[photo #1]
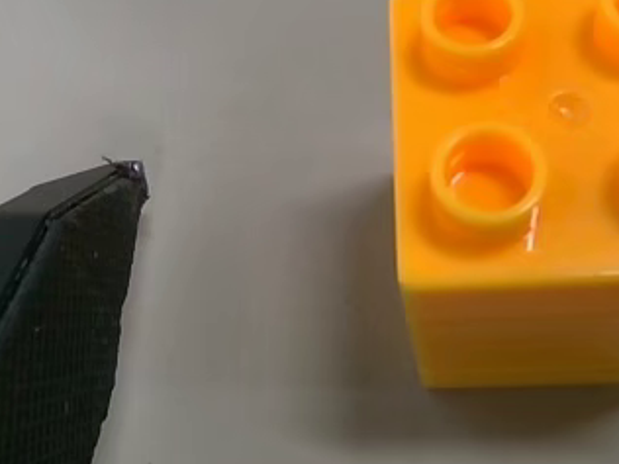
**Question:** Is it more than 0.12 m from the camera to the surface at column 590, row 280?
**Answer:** no

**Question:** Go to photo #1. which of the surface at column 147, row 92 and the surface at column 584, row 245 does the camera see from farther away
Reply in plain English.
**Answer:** It's the surface at column 147, row 92.

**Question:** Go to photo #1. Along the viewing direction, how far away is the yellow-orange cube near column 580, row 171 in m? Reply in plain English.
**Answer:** Somewhere near 0.070 m.

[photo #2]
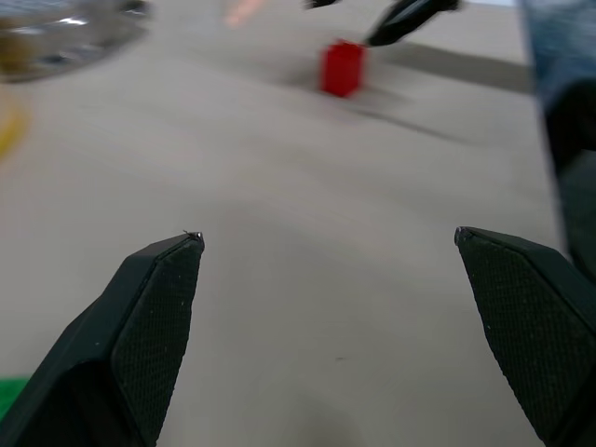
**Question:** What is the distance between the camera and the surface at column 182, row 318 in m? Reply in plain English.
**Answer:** Depth: 0.085 m.

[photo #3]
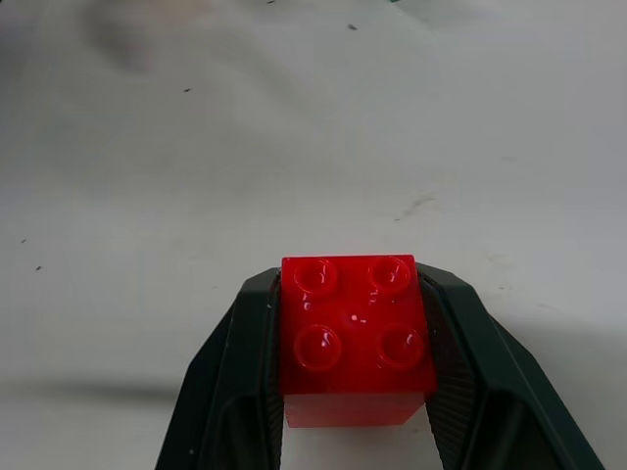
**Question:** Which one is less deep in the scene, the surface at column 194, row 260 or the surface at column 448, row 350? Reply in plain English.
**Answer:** It's the surface at column 448, row 350.

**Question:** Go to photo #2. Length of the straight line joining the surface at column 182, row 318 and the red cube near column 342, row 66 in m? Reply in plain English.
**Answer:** Best guess: 0.278 m.

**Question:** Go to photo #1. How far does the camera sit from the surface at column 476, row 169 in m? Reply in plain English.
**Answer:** Roughly 0.072 m from the viewpoint.

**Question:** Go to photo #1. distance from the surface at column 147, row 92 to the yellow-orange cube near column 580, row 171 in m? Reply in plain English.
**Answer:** Close to 0.070 m.

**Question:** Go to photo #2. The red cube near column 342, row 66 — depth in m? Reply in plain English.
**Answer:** Estimated at 0.307 m.

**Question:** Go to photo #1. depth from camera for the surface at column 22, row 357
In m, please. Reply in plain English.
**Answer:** Looks like 0.068 m.

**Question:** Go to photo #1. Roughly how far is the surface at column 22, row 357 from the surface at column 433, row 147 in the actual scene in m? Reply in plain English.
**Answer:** My estimate is 0.041 m.

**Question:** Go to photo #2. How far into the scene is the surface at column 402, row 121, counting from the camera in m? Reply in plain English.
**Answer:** Somewhere near 0.306 m.

